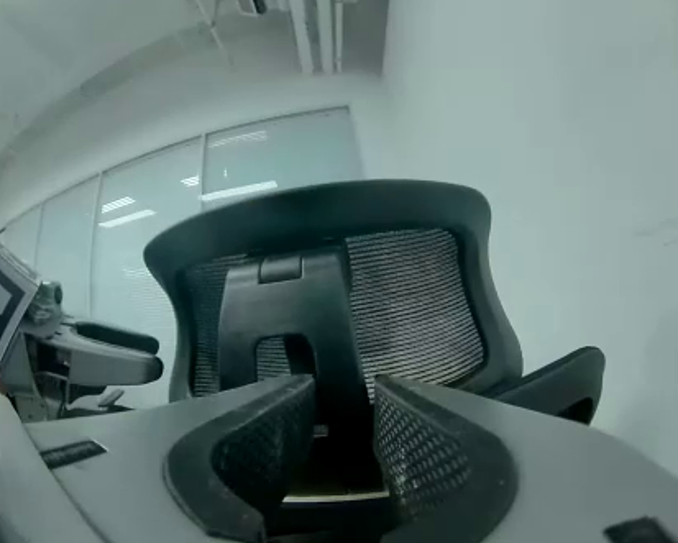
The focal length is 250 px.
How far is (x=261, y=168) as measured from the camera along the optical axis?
4.748 feet

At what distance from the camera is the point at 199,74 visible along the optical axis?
4.993 feet

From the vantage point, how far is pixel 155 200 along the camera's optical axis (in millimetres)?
1468

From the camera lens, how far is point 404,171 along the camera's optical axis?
4.552ft

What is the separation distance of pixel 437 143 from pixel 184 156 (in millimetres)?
1638

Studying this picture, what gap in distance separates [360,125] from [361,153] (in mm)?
216

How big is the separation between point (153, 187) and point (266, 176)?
88.1 centimetres

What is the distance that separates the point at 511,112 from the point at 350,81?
1.445 meters

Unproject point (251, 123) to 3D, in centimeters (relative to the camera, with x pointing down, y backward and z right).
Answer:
(-100.4, -148.1, -60.4)

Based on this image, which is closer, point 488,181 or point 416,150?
point 488,181

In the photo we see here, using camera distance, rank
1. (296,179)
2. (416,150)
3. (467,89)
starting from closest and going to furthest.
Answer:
(467,89) → (416,150) → (296,179)

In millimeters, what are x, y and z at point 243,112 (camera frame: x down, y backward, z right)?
(-1112, -1485, -680)

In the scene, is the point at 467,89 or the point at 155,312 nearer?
the point at 467,89

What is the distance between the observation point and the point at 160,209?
1.460m

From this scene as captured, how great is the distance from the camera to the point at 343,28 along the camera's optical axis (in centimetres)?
144.2

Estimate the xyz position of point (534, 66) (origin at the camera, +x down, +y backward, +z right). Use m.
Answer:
(-0.425, -0.336, 0.414)

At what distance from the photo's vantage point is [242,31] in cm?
150.8

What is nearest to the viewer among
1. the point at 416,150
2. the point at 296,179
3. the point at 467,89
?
the point at 467,89

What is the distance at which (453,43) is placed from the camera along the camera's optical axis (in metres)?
0.575

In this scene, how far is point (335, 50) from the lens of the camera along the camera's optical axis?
130.0cm

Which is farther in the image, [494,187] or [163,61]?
[163,61]

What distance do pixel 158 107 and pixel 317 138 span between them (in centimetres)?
143.4

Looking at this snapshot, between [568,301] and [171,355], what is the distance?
185.2 cm
